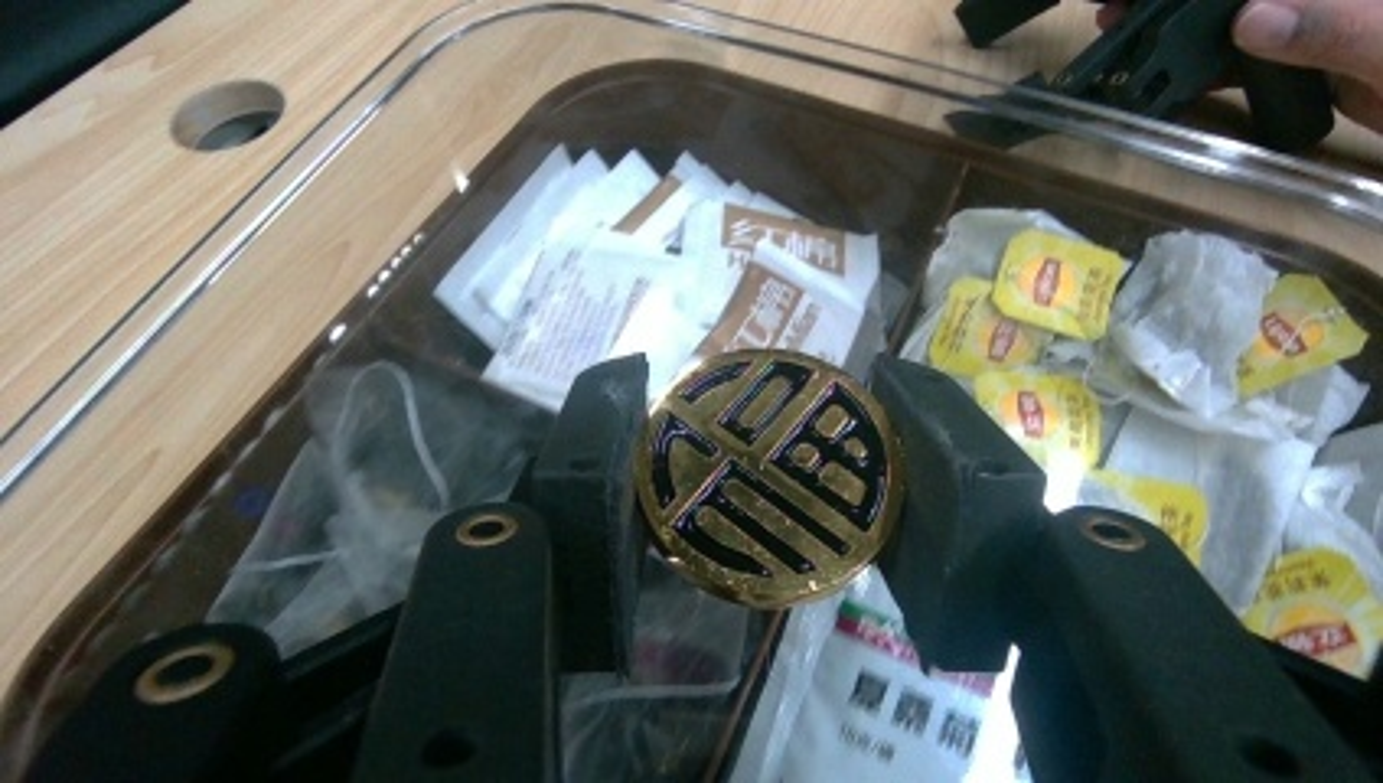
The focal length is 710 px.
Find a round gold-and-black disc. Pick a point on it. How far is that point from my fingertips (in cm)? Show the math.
Where the fingertips would meet: at (755, 432), depth: about 11.2 cm
Round gold-and-black disc: at (768, 477), depth: about 9.1 cm
Forward = object depth - fingertip depth = 9.1 - 11.2 = -2.1 cm
Right of the fingertips: about 0.0 cm
Down from the fingertips: about 0.5 cm
Straight-line distance = sqrt(forward^2 + right^2 + down^2) = sqrt((-2.1)^2 + 0.0^2 + 0.5^2) = 2.2 cm
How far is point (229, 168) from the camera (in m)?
0.297
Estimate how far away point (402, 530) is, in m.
0.162
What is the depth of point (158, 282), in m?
0.264
